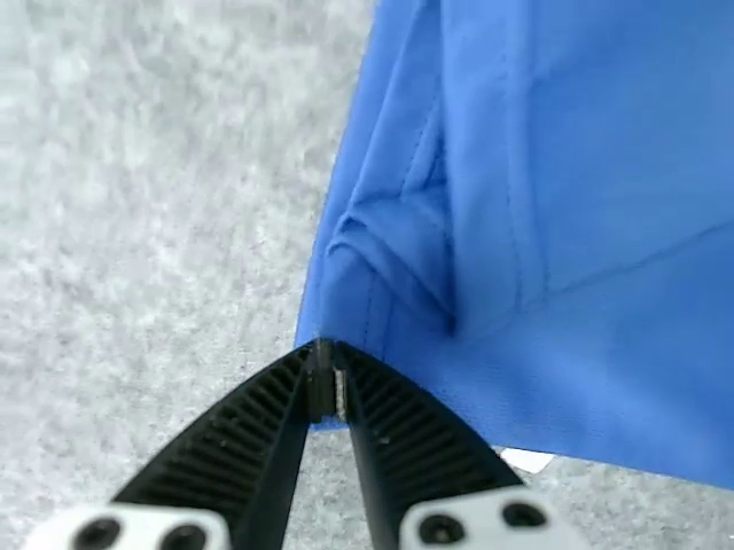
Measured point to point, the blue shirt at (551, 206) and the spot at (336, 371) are 6.2 centimetres apart.
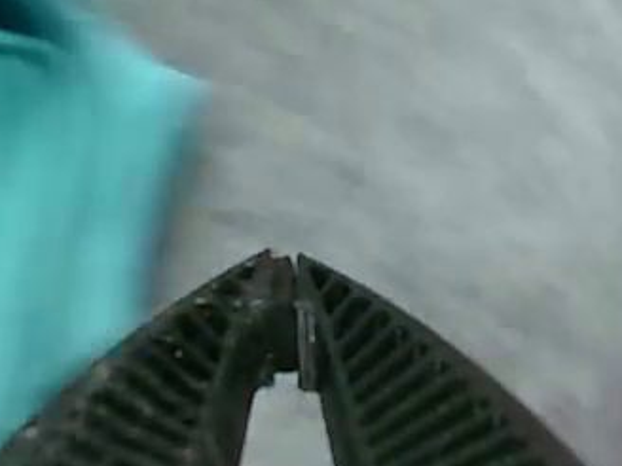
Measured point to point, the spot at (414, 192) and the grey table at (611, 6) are 7.1 centimetres apart.
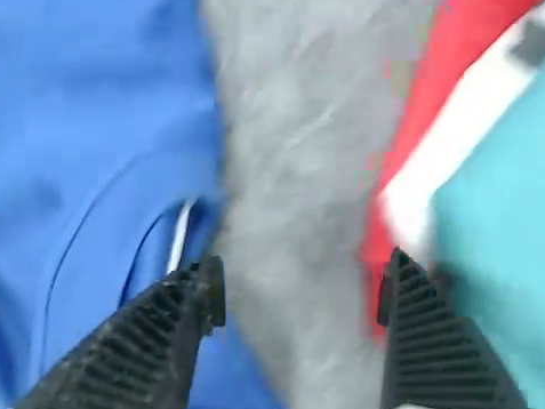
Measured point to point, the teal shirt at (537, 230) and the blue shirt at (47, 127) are 14.9 centimetres apart.
